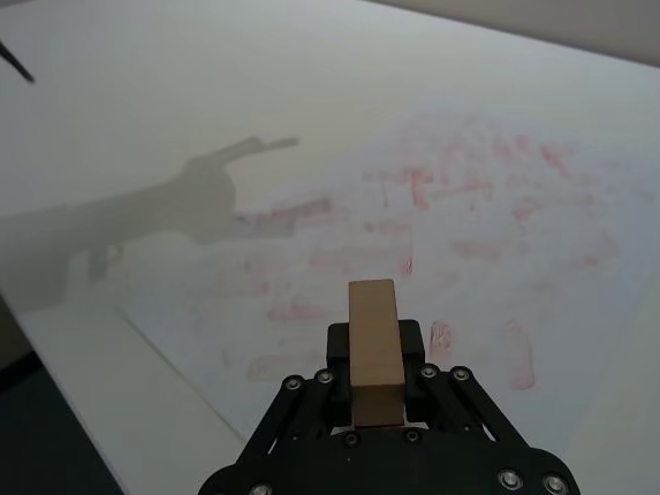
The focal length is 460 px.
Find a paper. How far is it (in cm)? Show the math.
Location: (517, 238)
Edges: (180, 264), (642, 286)
Size in the image = √((642 - 180)² + (286 - 264)²) = 463 px
True size ≈ 24.4 cm
Depth = focal length · true size / size in the image = 460 · 24.4 / 463 = 24.2 cm
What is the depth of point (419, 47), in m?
0.460
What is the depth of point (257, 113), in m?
0.373
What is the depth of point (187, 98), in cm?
39.6
